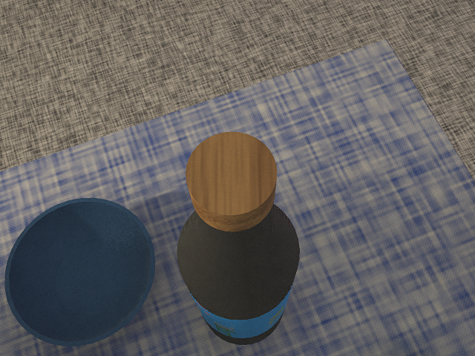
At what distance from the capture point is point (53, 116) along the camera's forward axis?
1427 mm

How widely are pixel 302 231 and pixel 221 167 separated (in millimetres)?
242

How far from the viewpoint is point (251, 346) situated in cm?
37.3

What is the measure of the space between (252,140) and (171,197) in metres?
0.25

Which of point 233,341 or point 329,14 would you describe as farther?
point 329,14

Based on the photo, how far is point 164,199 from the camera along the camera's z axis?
1.376 feet

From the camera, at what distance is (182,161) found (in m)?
0.43

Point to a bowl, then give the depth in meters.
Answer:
(79, 271), 0.394 meters

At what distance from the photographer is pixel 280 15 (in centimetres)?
154.3

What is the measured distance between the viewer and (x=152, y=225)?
1.347ft

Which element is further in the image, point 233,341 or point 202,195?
point 233,341

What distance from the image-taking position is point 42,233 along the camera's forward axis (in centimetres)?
38.6

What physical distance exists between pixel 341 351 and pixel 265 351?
0.173 ft

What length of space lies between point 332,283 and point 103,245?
174 mm

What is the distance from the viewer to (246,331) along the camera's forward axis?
12.12 inches

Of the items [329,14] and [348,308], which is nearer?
[348,308]

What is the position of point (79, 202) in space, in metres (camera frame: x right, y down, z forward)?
(-0.114, 0.018, 0.384)

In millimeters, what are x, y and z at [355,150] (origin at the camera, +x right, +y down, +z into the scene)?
(96, -23, 432)
